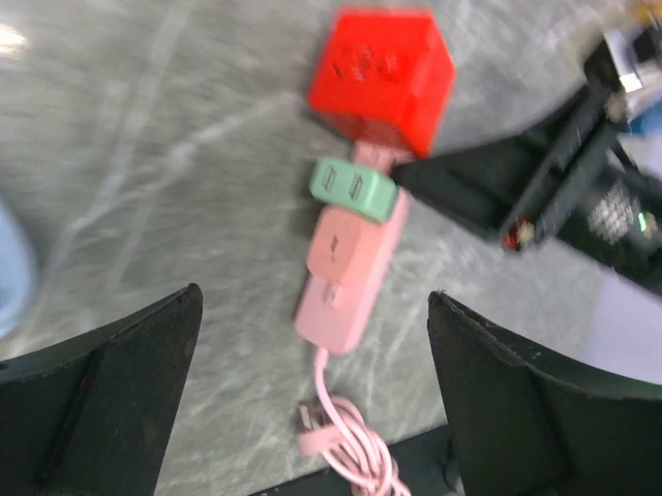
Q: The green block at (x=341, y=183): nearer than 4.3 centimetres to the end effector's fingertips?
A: no
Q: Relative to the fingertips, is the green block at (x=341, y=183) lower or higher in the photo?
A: higher
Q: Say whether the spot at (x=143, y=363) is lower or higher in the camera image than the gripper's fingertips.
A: lower
